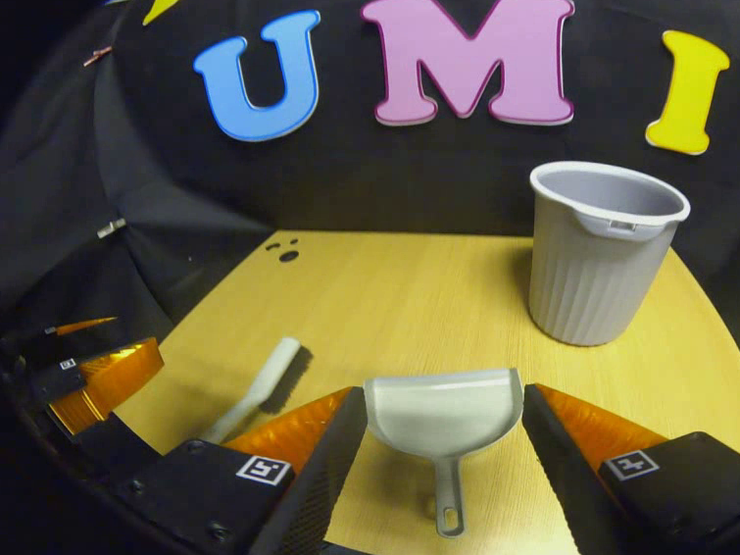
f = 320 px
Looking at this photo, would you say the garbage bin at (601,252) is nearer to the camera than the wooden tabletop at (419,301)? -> yep
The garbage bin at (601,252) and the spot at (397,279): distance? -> 0.411 m
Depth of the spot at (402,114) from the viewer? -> 0.517 m
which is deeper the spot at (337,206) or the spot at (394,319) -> the spot at (337,206)
